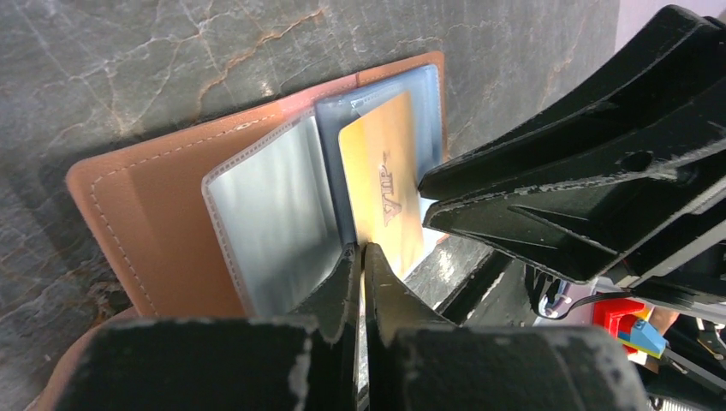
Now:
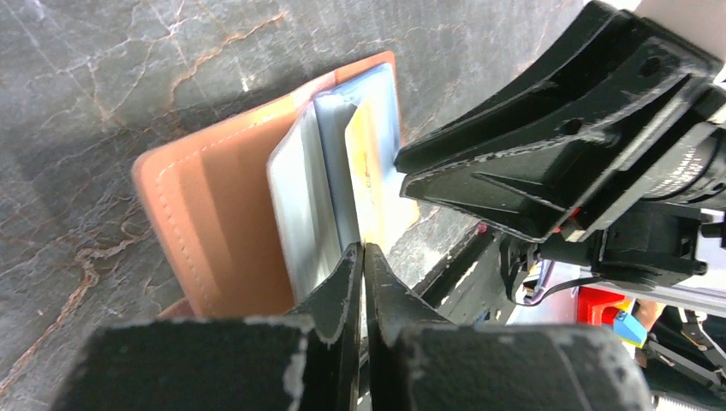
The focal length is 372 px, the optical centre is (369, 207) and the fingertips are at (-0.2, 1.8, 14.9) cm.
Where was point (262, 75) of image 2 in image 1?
[298, 79]
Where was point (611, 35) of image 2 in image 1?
[692, 49]
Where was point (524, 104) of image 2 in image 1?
[575, 128]
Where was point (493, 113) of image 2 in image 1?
[537, 137]
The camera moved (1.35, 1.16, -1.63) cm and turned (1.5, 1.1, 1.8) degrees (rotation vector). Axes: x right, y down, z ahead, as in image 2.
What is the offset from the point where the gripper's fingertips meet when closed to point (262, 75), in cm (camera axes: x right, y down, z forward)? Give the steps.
Match in image 1: (298, 79)
Lens distortion: small
Without the rotation = (298, 79) rotated by (-1.5, -1.1, -1.8) degrees = (287, 92)
Shift in x = 287 - 262 = 25 px
Pixels from centre = 287 - 369 = -82 px
Depth = (focal length * move right - pixels from centre * move ahead) / shift = (372 * 1.35 - (-82) * (-1.63)) / 25 = (502.2 - 133.66) / 25 = 368.54 / 25 = 14.7 cm
Right of the camera = (x - centre x) * depth / focal length = (262 - 369) * 14.7 / 372 = -4.2 cm
Down from the camera = (y - centre y) * depth / focal length = (75 - 207) * 14.7 / 372 = -5.2 cm
From the fingertips = (right, down, depth) - fingertips = (-4.2, -5.2, 14.7) - (-0.2, 1.8, 14.9) = (-4.0, -7.0, -0.2) cm
Would the fingertips close on that exact spot? no
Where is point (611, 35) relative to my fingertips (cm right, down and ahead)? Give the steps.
Match in image 1: (692, 49)
Lens distortion: small
Without the rotation = (692, 49) rotated by (-1.5, -1.1, -1.8) degrees = (671, 53)
Shift in x = 671 - 611 = 60 px
Pixels from centre = 671 - 369 = 302 px
Depth = (focal length * move right - pixels from centre * move ahead) / shift = (372 * 1.35 - 302 * (-1.63)) / 60 = (502.2 - (-492.26)) / 60 = 994.46 / 60 = 16.6 cm
Right of the camera ≈ 11.0 cm
Down from the camera ≈ -7.8 cm
From the fingertips = (right, down, depth) - fingertips = (11.0, -7.8, 16.6) - (-0.2, 1.8, 14.9) = (11.2, -9.6, 1.7) cm
Would the fingertips close on that exact spot? no
